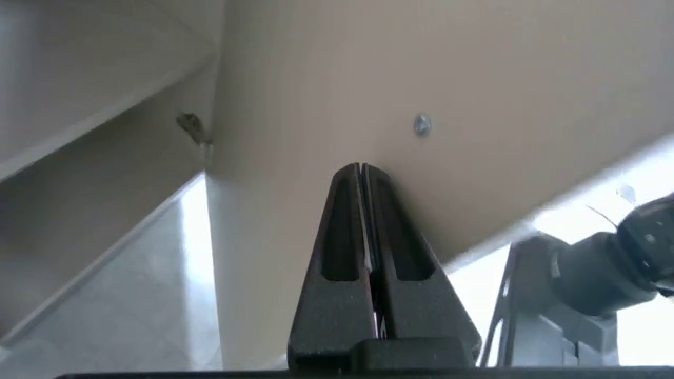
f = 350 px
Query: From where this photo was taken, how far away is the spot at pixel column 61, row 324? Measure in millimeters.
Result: 557mm
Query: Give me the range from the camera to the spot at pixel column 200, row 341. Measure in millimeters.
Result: 627mm
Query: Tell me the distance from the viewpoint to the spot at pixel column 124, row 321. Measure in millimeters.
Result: 594mm
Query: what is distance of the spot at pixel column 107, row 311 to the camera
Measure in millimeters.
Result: 591mm
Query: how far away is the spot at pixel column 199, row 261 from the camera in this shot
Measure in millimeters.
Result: 691mm
